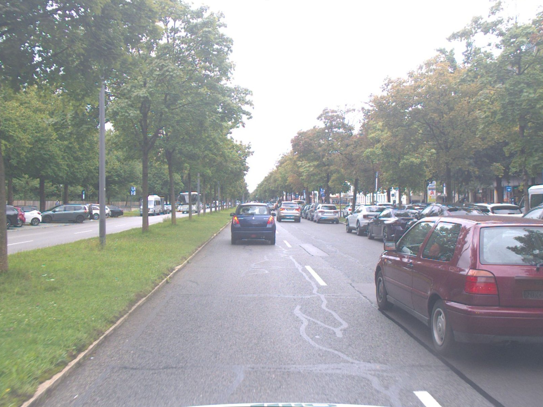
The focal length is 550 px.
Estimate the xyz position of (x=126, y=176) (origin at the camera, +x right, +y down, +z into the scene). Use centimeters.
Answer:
(-2105, -371, 7933)

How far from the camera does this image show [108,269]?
1072cm

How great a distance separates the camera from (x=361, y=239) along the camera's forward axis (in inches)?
939

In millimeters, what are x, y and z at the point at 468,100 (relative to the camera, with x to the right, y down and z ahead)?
(7310, -3638, 20372)

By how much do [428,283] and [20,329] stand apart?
4.40m

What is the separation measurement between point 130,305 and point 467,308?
177 inches

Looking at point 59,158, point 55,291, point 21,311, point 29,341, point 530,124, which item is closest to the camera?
point 29,341

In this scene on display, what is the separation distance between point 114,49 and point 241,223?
1143 cm

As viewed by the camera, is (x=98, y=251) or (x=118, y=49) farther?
(x=98, y=251)

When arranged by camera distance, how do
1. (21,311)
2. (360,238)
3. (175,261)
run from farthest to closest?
(360,238), (175,261), (21,311)

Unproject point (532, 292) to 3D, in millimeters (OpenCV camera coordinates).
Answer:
(1985, 649, 4200)

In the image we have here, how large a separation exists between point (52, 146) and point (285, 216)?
2390 cm

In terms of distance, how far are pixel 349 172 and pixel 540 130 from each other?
25925 mm

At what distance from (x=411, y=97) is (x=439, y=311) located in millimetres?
18178

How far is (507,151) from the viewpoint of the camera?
17014 mm

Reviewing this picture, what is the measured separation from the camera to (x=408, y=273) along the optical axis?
6805 mm

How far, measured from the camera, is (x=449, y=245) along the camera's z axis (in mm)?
5917

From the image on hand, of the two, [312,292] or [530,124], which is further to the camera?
[530,124]

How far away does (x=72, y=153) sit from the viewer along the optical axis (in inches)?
2126

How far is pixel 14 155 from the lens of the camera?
42588 millimetres

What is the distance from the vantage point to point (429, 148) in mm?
24412

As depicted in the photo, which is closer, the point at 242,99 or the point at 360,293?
the point at 360,293

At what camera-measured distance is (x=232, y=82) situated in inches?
838
